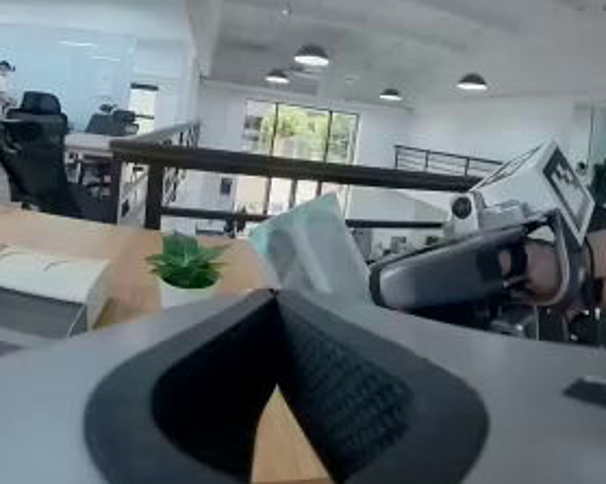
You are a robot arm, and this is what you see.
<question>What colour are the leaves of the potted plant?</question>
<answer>The leaves of the potted plant are green.</answer>
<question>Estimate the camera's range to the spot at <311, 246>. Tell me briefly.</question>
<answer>The camera is 0.17 meters from the spot at <311, 246>.</answer>
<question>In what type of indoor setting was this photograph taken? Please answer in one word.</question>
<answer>Office</answer>
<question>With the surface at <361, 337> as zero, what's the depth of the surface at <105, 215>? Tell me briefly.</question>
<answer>Depth difference is 1.66 meters.</answer>
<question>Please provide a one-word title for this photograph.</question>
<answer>Workspace</answer>
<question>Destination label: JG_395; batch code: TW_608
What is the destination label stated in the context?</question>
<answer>The destination label is JG_395.</answer>
